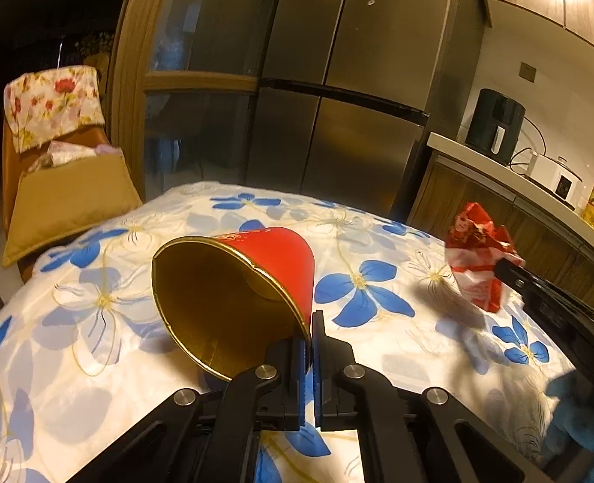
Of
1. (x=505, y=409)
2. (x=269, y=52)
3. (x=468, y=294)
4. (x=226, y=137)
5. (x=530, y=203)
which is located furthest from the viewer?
(x=226, y=137)

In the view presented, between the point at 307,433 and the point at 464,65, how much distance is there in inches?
47.53

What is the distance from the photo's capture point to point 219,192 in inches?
15.74

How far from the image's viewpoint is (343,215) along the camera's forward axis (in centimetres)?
38.7

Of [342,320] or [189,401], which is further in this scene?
[342,320]

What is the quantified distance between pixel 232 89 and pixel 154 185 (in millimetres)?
512

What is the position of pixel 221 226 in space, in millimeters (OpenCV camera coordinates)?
(-86, -18, 292)

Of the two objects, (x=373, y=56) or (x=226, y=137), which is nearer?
(x=373, y=56)

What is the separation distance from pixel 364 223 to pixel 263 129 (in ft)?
2.74

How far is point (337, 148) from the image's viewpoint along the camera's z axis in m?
0.84

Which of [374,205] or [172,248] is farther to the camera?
[374,205]

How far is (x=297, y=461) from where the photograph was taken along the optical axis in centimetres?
10.0

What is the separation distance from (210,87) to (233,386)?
110.2cm

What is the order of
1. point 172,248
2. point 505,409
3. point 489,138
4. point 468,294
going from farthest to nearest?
point 489,138
point 468,294
point 505,409
point 172,248

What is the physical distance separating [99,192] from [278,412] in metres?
0.71

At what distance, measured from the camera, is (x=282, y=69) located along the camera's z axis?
87.8cm

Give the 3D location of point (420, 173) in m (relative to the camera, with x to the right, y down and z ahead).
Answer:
(0.409, -0.234, 0.799)

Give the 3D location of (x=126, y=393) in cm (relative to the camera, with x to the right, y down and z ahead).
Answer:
(-9.6, 8.2, 10.5)

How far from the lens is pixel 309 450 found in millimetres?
106

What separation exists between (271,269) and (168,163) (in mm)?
1064

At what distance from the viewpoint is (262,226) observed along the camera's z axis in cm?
30.9

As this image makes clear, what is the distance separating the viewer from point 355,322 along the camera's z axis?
200mm

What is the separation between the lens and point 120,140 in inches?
28.59
